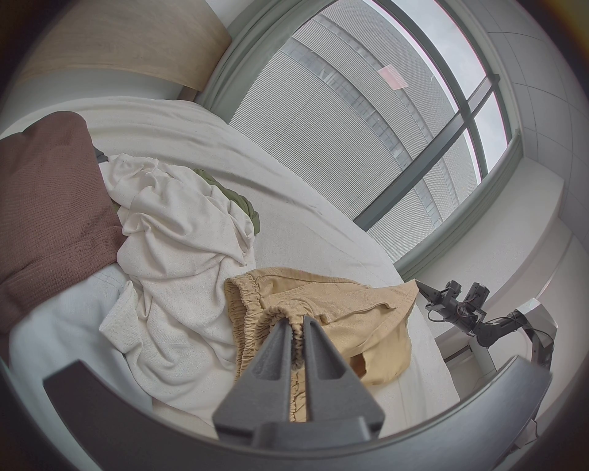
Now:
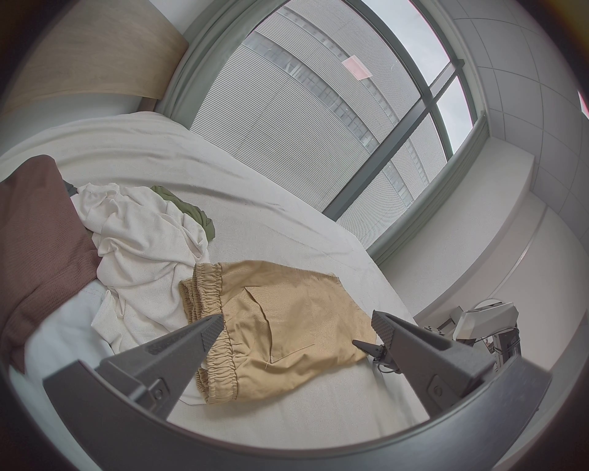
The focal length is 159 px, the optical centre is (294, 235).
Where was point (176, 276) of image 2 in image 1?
[222, 272]
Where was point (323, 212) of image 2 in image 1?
[354, 221]
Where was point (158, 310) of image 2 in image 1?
[196, 314]
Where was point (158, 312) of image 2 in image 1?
[195, 317]
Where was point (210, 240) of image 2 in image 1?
[255, 234]
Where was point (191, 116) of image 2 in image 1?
[231, 111]
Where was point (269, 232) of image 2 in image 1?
[310, 234]
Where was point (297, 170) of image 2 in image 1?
[332, 175]
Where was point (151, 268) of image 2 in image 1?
[192, 258]
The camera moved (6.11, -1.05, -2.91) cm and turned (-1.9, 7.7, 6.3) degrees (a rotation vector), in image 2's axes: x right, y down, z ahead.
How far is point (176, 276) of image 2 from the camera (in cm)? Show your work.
Match in image 1: (222, 272)
Lens distortion: too large to triangulate
Depth: about 16.7 cm
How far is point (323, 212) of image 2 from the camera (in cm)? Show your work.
Match in image 1: (354, 221)
Lens distortion: small
With the camera's turn undone = (354, 221) rotated by (1.9, -7.7, -6.3) degrees = (329, 211)
Disparity in x = 329 - 323 = 6 px, too small to triangulate
Depth: about 152.9 cm
